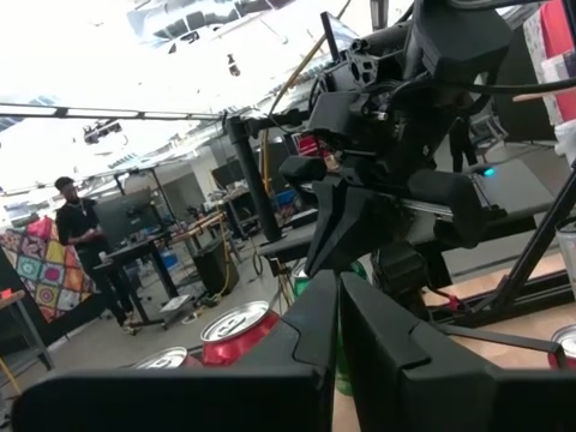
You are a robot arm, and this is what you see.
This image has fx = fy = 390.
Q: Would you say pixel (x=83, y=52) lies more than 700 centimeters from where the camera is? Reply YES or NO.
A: NO.
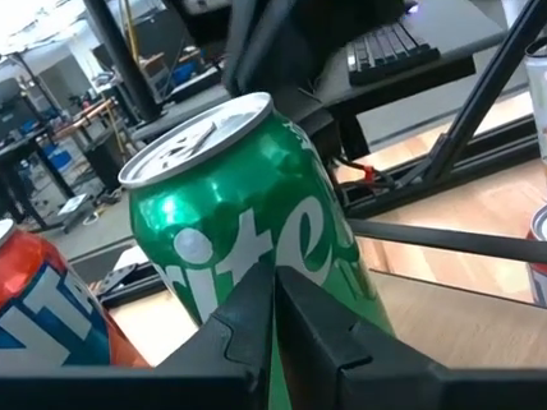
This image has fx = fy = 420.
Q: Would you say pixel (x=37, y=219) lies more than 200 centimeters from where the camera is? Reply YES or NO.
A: YES.
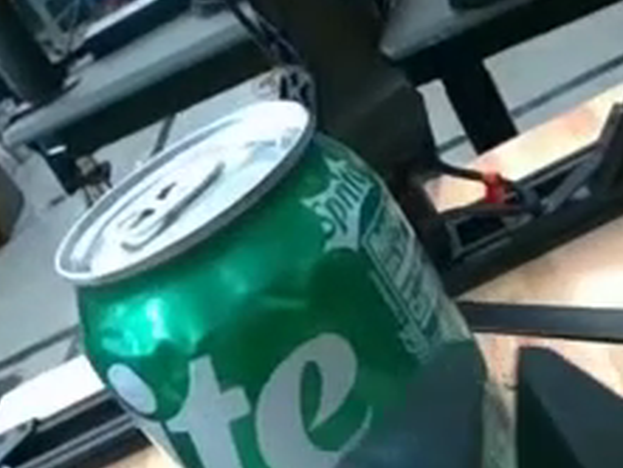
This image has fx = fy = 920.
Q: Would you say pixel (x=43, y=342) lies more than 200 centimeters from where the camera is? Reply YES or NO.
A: YES.
